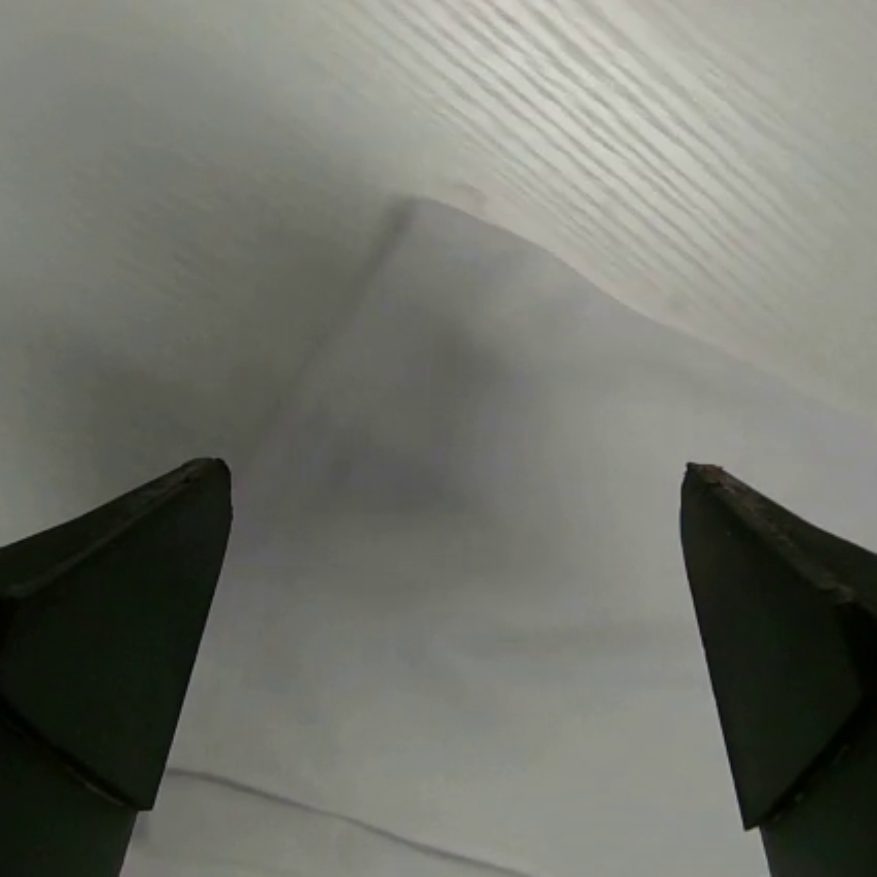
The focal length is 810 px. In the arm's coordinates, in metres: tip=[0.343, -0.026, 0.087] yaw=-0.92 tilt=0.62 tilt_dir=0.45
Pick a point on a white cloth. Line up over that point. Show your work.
White cloth: pixel (450, 675)
Going straight down, the gripper lands at: (424, 374)
Error right in the image ≈ 0.006 m
Error up in the image ≈ -0.099 m
Image right, in the arm's axes = (cos(yaw), sin(yaw)) = (cos(-0.92), sin(-0.92)) = (0.606, -0.796)
Image up, in the arm's axes = (-sin(yaw), cos(yaw)) = (0.796, 0.606)
Move = error right * image right + error up * image up = 0.006 * (0.606, -0.796) + (-0.099) * (0.796, 0.606) = (-0.075, -0.065) m
New position = tip + move = (0.343, -0.026) + (-0.075, -0.065) = (0.268, -0.091) m
Distance to move = sqrt((-0.075)^2 + (-0.065)^2) = 0.099 m
Already lined up (within 0.02 m)? 0.099 >= 0.02, so no
